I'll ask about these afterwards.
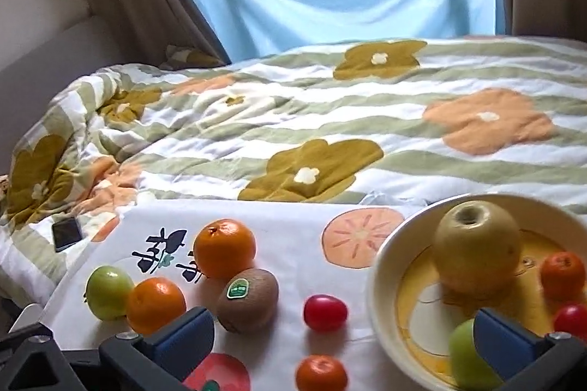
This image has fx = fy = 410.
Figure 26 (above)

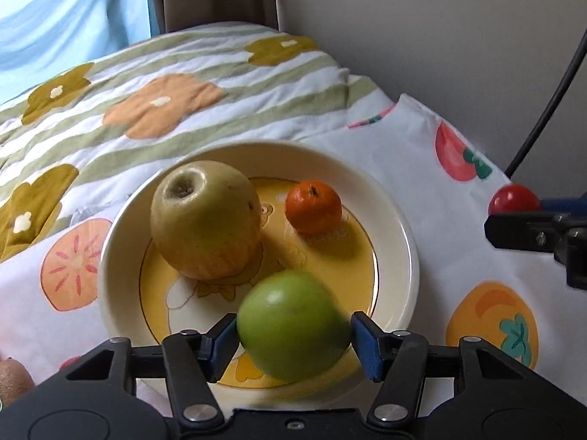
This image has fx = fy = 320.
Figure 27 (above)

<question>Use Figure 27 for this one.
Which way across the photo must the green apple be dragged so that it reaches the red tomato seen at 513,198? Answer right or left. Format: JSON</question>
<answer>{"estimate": "right"}</answer>
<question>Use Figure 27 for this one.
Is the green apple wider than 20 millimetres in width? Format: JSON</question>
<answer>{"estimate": true}</answer>
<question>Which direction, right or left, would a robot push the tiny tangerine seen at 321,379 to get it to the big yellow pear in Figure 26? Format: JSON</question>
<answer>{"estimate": "right"}</answer>
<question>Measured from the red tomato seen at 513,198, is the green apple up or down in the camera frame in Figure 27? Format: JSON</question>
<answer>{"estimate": "down"}</answer>
